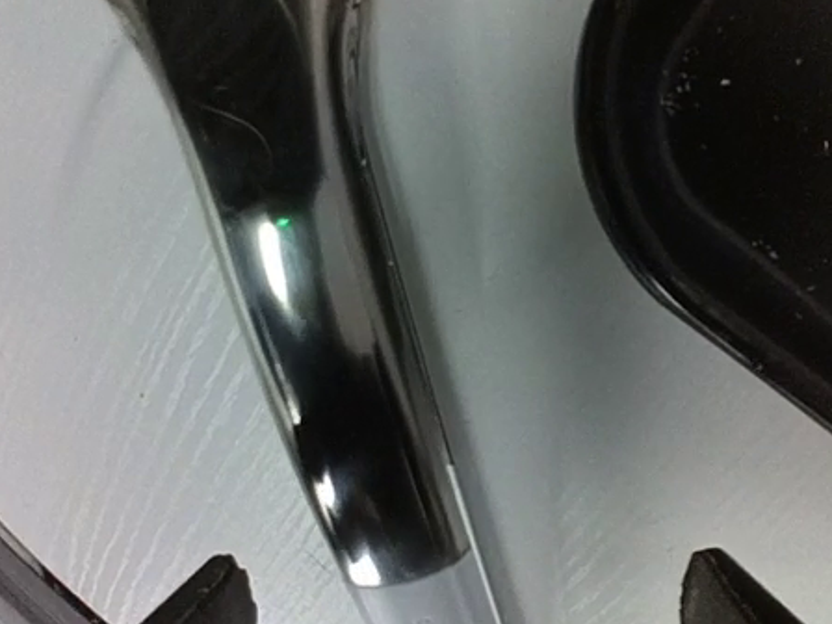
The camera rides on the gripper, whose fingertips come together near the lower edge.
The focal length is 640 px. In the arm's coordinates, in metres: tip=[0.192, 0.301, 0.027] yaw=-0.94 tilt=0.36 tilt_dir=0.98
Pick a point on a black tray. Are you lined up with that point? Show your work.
Black tray: pixel (829, 58)
Spot straight below the gripper: (487, 503)
Error right in the picture ≈ 0.066 m
Error up in the picture ≈ 0.088 m
Picture right, in the arm's axes = (cos(yaw), sin(yaw)) = (cos(-0.94), sin(-0.94)) = (0.590, -0.808)
Picture up, in the arm's axes = (-sin(yaw), cos(yaw)) = (0.808, 0.590)
Move = error right * picture right + error up * picture up = 0.066 * (0.590, -0.808) + 0.088 * (0.808, 0.590) = (0.110, -0.001) m
Goal = tip + move = (0.192, 0.301) + (0.110, -0.001) = (0.302, 0.300) m
Distance to move = sqrt(0.110^2 + (-0.001)^2) = 0.110 m
Lined up (within 0.02 m)? 0.110 >= 0.02, so no
